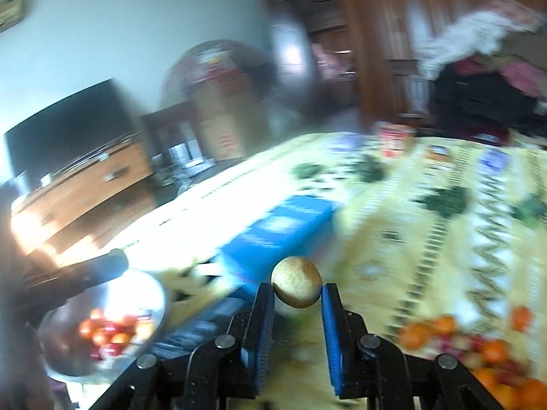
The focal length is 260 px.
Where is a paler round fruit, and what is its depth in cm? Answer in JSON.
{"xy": [297, 287], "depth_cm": 11.5}
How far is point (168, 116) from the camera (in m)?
1.59
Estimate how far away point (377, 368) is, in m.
0.06
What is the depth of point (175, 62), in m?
1.57
